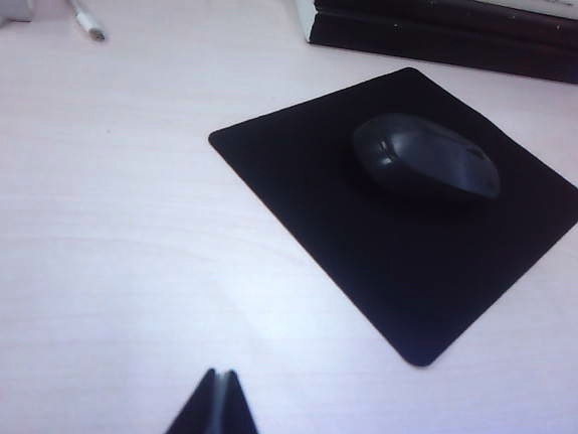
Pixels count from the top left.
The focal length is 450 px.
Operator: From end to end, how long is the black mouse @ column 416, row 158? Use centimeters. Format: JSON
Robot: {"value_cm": 9.6}
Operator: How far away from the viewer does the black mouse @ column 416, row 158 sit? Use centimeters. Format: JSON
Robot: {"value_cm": 26.4}
